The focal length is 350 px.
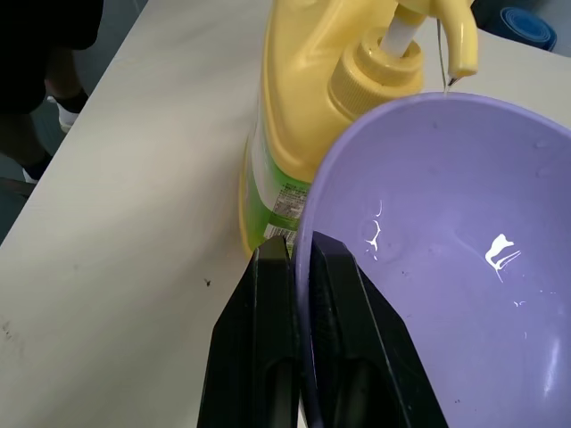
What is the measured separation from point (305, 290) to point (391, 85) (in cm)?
7.6

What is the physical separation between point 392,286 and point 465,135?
6.1cm

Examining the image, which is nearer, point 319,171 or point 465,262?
point 319,171

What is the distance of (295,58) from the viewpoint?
0.150m

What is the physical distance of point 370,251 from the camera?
5.29 inches

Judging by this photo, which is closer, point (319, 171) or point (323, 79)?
point (319, 171)

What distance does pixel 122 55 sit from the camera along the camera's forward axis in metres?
0.350

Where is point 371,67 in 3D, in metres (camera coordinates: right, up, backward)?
(0.029, 0.047, -0.112)

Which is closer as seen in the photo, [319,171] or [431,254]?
[319,171]

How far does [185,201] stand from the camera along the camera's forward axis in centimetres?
27.9

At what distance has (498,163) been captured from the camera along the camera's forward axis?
13.0 cm

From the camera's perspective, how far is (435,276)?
0.139 meters

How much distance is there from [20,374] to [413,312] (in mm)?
225

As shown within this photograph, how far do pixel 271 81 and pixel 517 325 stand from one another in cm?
14.3

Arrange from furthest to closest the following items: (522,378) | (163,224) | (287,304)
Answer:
1. (163,224)
2. (522,378)
3. (287,304)

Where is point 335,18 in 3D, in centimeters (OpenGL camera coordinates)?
(2.2, 8.0, -14.2)

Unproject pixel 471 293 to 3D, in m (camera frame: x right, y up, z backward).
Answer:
(0.076, -0.032, -0.140)

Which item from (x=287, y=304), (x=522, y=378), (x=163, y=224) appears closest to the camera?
(x=287, y=304)

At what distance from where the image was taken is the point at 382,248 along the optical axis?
0.447 feet

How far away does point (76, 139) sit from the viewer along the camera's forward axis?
11.42 inches

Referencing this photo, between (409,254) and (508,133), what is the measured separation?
0.183 feet

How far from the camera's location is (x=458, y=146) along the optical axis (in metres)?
0.126

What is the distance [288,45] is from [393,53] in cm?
6.4
